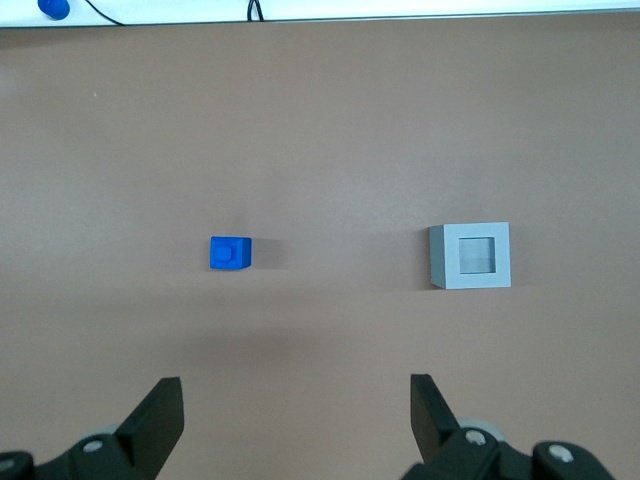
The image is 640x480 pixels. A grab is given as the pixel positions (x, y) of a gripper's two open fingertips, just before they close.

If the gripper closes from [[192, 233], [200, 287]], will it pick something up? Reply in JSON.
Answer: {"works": false, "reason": "misses"}

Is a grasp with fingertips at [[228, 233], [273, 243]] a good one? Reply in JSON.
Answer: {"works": false, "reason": "finger_hits_object"}

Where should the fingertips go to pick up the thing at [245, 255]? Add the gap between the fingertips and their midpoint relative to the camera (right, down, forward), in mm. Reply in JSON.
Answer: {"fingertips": [[229, 280], [233, 225]], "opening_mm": 82, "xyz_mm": [-138, 18, 572]}

